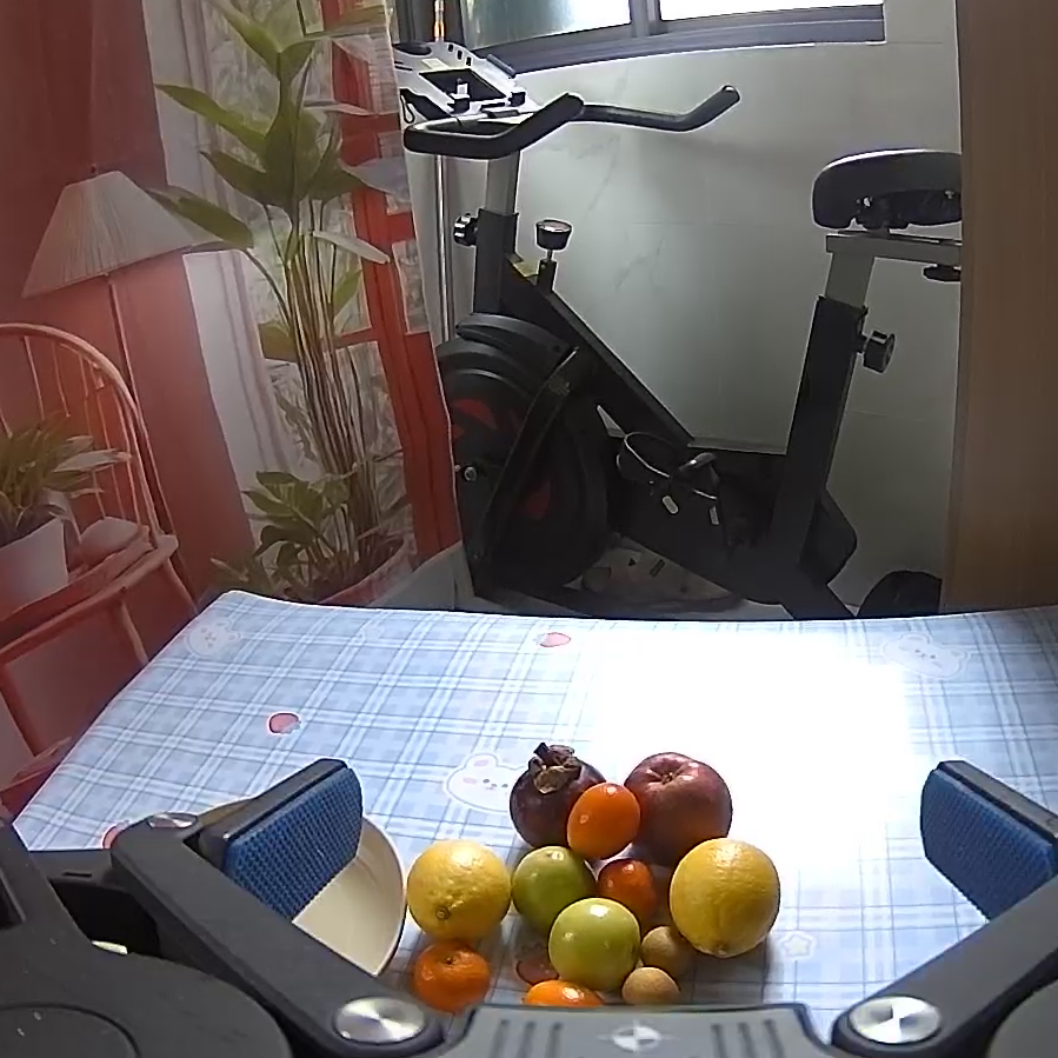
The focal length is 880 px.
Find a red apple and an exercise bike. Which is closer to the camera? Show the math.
Red apple: pixel (685, 803), depth ~ 45.6 cm
Exercise bike: pixel (567, 452), depth ~ 141.6 cm
Depths: 45.6 < 141.6
Answer: red apple
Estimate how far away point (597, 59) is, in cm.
141.1
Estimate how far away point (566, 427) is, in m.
1.385
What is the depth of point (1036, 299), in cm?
62.6
